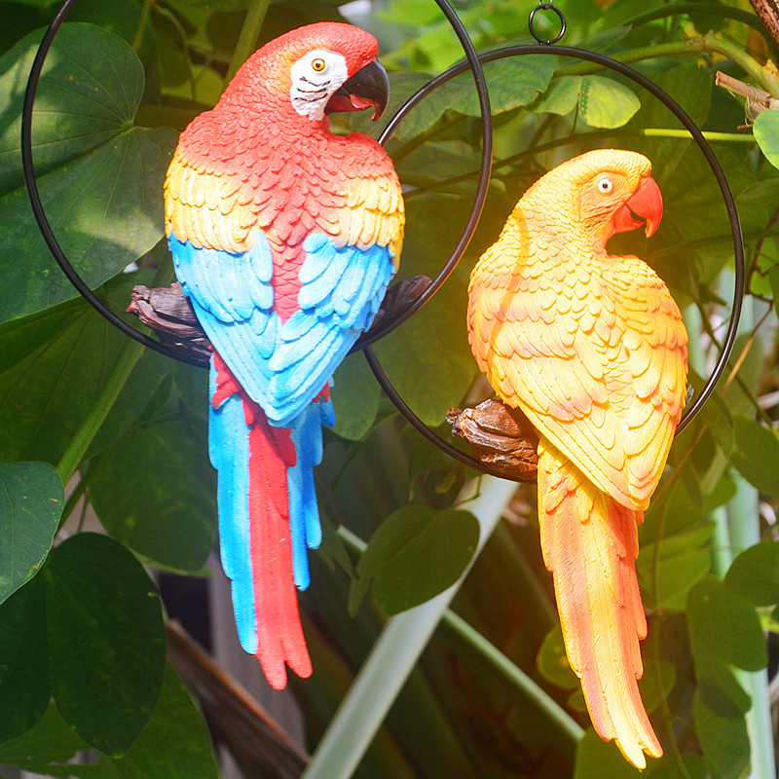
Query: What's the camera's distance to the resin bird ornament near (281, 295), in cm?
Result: 57.9 centimetres or so.
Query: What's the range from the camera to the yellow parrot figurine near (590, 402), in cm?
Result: Looks like 59.5 centimetres.
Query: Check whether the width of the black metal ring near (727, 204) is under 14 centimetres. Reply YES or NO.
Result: NO
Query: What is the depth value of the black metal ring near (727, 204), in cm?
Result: Estimated at 62.2 centimetres.
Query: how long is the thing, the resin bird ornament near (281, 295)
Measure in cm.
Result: Probably 31.5 centimetres.
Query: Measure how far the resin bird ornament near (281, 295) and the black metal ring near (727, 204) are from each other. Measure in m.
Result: About 0.233 metres.
